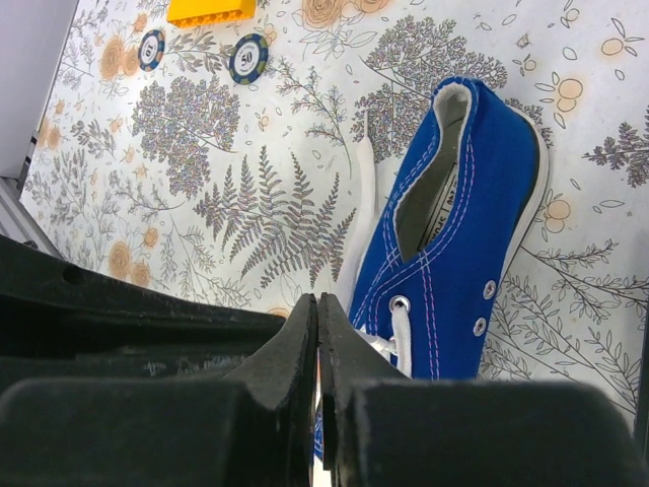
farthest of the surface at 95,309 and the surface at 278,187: The surface at 278,187.
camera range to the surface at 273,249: 31.8 cm.
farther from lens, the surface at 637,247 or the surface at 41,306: The surface at 637,247.
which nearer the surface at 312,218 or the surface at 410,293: The surface at 410,293.
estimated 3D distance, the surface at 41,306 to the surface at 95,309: 1.6 cm.
